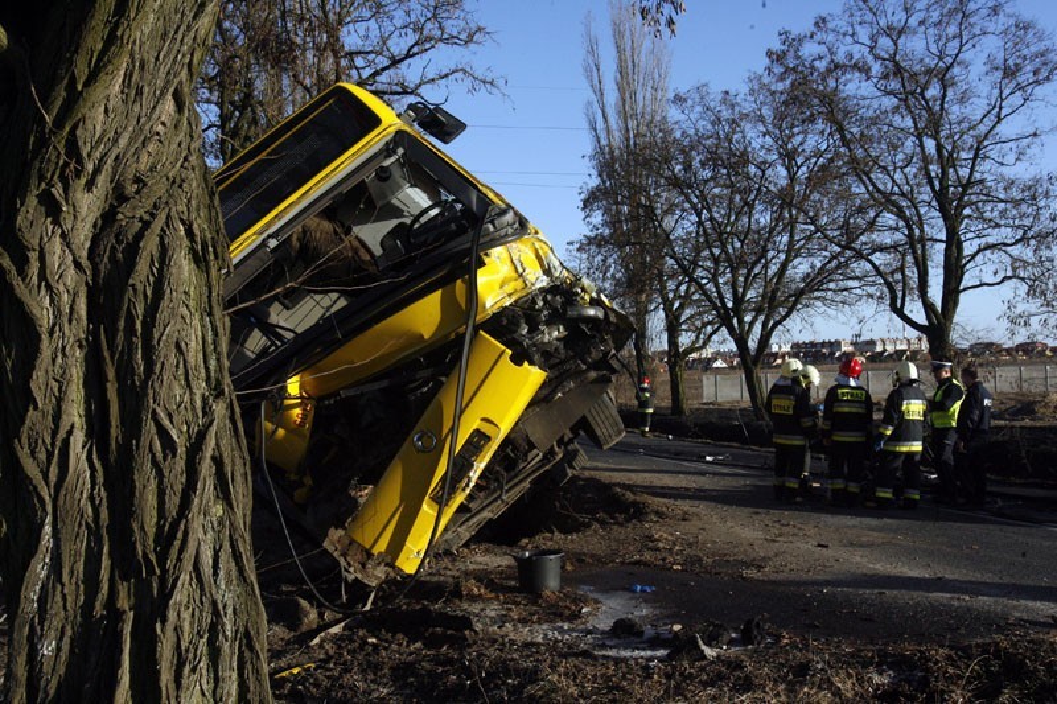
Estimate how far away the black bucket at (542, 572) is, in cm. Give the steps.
Endpoints: (516, 565), (564, 565)
True size ≈ 29.6 cm
Size in pixels = 564 - 516 = 48 px
Focal length ≈ 980 px
Depth = focal length * true size / size in pixels = 980 * 29.6 / 48 = 604.3 cm
